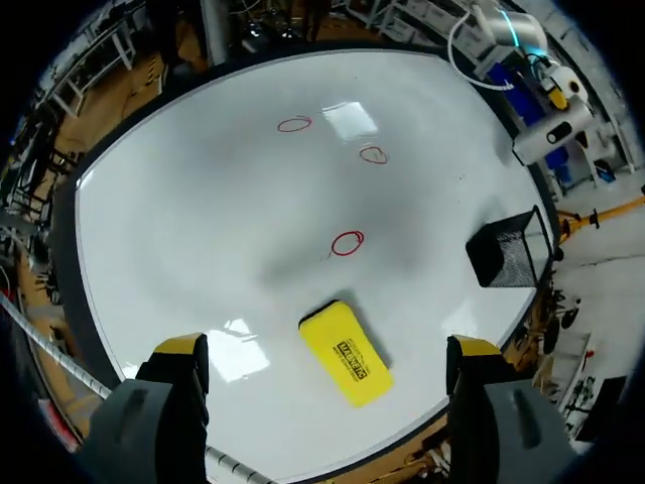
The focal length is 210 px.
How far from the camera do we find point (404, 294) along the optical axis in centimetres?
21.6

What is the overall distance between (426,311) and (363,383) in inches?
4.29

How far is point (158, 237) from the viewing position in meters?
0.181

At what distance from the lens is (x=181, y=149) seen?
0.198 metres

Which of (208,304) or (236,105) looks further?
(236,105)

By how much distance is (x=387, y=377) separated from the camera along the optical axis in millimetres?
173

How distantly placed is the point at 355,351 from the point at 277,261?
0.365 ft

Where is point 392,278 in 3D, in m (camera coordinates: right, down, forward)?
(0.069, 0.034, 0.217)

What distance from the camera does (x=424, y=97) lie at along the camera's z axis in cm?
27.8

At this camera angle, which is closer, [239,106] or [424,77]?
[239,106]

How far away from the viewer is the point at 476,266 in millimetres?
233

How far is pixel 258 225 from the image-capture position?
0.664 ft

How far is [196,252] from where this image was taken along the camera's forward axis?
18.7 centimetres

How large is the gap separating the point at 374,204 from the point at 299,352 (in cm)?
17.4

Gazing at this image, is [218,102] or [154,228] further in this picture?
[218,102]

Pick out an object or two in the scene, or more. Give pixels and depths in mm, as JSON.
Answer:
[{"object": "yellow eraser", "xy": [345, 353], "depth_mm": 171}]

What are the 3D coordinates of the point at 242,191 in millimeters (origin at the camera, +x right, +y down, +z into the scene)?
(-89, -58, 204)

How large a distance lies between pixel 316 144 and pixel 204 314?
0.222 m
